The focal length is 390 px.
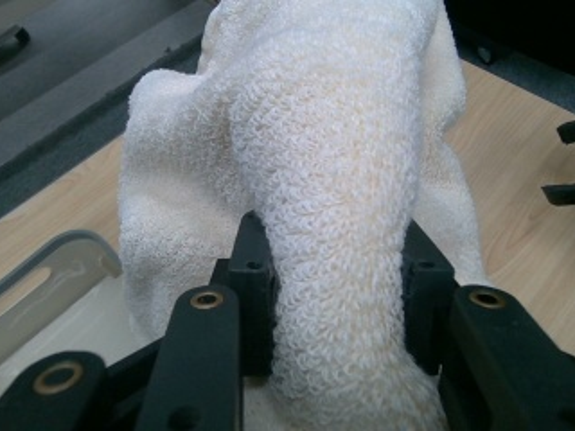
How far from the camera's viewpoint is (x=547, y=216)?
17.08 inches

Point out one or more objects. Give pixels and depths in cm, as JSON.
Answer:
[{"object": "towel", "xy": [333, 207], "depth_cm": 8.6}, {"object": "slot handle", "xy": [9, 297], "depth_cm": 35.3}]

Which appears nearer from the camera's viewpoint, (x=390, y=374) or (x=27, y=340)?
(x=390, y=374)

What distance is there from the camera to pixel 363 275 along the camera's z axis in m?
0.08

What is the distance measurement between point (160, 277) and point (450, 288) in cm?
9.9

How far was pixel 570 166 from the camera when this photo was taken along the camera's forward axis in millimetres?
463

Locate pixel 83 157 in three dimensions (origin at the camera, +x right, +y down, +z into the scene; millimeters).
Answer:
(-697, -199, 1317)

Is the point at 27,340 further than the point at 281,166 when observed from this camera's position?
Yes

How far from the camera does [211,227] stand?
12.9cm

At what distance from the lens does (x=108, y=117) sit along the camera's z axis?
1393mm

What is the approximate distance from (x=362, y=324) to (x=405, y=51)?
7.2 cm

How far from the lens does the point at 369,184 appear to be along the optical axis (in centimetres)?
8.7

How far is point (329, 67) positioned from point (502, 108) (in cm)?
51.2

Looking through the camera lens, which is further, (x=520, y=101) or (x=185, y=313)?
(x=520, y=101)

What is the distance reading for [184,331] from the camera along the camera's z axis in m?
0.06

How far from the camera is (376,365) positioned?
7.7cm

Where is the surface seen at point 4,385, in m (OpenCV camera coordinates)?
(-0.278, 0.167, 0.376)

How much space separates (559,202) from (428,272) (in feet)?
1.31
